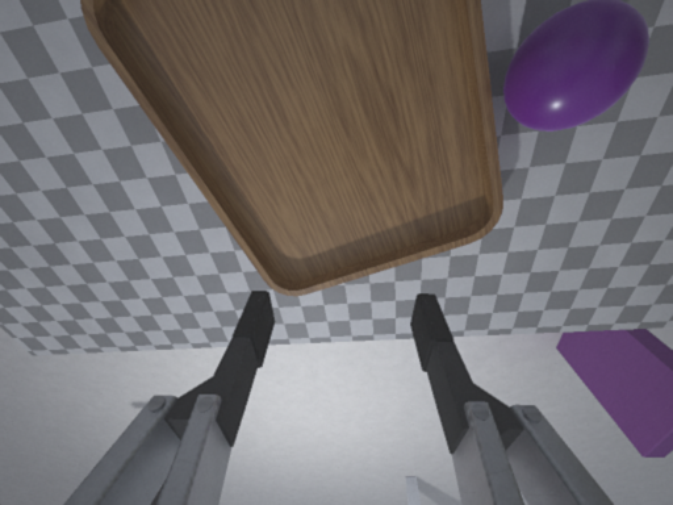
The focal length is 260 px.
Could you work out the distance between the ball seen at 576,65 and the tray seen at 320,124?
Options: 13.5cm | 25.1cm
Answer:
13.5cm
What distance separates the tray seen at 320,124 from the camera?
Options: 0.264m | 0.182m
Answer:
0.182m
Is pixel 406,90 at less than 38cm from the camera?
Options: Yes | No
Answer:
Yes
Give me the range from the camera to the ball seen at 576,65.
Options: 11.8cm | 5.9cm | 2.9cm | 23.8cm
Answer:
11.8cm
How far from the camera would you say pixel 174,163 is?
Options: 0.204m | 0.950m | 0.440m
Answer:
0.204m
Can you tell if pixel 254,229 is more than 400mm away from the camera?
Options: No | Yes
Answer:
No
